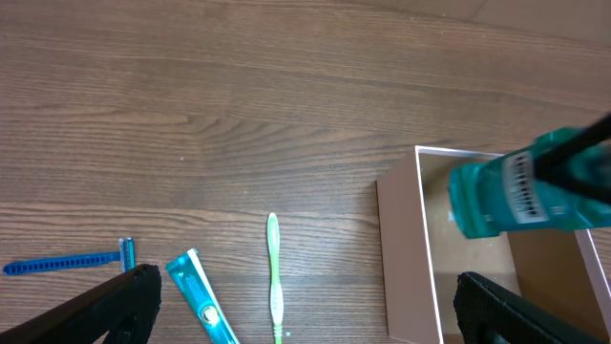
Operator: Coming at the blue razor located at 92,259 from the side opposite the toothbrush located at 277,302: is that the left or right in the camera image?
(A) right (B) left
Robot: (B)
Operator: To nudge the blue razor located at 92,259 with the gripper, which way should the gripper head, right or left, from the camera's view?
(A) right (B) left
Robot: (B)
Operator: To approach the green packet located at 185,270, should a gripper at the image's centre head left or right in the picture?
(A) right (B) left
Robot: (B)
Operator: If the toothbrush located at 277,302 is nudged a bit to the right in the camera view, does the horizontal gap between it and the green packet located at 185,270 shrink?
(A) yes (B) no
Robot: (B)
